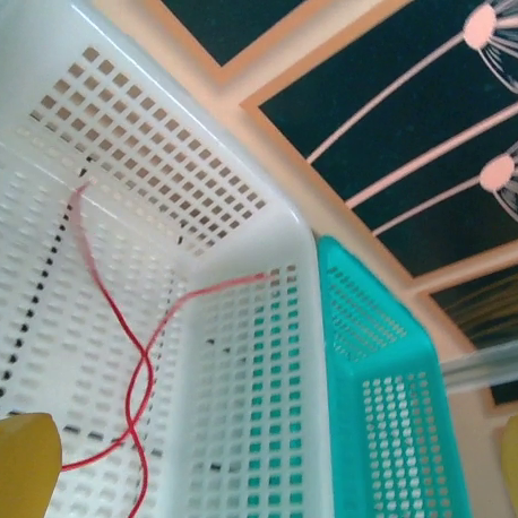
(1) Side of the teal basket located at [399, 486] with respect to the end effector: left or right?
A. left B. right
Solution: B. right
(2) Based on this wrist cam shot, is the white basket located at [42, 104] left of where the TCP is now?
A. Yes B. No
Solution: A. Yes
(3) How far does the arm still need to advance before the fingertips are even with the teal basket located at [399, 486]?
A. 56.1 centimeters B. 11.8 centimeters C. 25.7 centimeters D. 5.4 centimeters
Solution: C. 25.7 centimeters
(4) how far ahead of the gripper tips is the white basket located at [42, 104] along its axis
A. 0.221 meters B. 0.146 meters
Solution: A. 0.221 meters
